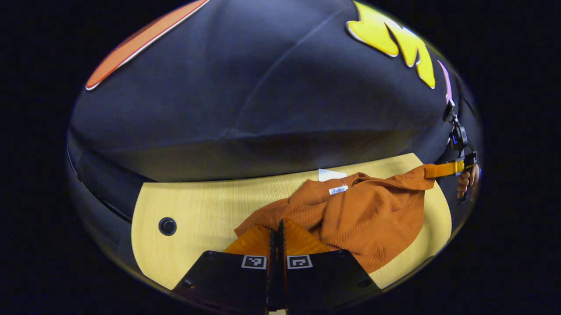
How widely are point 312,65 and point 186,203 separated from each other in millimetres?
367

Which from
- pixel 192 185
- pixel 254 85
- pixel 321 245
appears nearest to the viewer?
pixel 321 245

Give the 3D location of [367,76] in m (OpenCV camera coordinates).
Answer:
(0.108, -0.119, 0.116)

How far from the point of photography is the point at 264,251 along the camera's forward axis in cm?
8.1

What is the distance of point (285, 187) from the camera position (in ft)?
0.968

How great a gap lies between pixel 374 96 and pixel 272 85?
5.53 inches

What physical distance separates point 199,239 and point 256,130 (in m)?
0.255

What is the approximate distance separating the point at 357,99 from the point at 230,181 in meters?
0.305

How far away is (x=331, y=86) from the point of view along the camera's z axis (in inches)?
5.08

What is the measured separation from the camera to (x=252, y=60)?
0.095 meters

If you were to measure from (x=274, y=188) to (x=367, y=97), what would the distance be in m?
0.260

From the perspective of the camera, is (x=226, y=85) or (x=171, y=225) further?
(x=171, y=225)

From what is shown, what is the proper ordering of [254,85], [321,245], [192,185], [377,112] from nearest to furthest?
[321,245] → [254,85] → [377,112] → [192,185]

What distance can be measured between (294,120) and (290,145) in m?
0.048

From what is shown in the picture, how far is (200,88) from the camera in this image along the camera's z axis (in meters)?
0.103

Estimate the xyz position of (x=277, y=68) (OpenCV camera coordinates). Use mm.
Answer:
(-2, -99, 106)

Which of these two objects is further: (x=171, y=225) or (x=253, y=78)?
(x=171, y=225)

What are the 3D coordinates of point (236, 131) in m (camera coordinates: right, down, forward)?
(-0.050, -0.038, 0.155)

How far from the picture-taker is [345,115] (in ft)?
0.540

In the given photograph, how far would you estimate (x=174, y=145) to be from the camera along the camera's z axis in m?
0.148

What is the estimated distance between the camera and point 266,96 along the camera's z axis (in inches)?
5.07

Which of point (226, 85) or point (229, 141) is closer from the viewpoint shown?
point (226, 85)

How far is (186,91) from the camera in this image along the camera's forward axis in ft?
0.330
